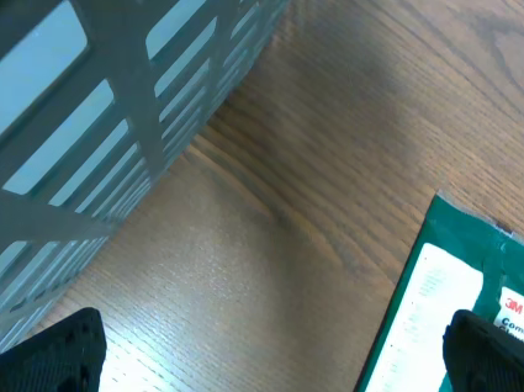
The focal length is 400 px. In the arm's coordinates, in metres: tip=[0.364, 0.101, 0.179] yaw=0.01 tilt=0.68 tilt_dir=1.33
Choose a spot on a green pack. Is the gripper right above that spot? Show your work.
Green pack: pixel (472, 270)
Going straight down, the gripper lands at: (216, 292)
Offset right in the picture ≈ 0.192 m
Offset up in the picture ≈ 0.017 m
Picture right, in the arm's axes = (cos(yaw), sin(yaw)) = (cos(0.01), sin(0.01)) = (1.000, 0.010)
Picture up, in the arm's axes = (-sin(yaw), cos(yaw)) = (-0.010, 1.000)
Move = offset right · picture right + offset up · picture up = 0.192 · (1.000, 0.010) + 0.017 · (-0.010, 1.000) = (0.192, 0.019) m
Goal = tip + move = (0.364, 0.101) + (0.192, 0.019) = (0.556, 0.120) m
Length of the move = √(0.192² + 0.019²) = 0.193 m
Lined up (within 0.02 m)? 0.193 ≥ 0.02, so no
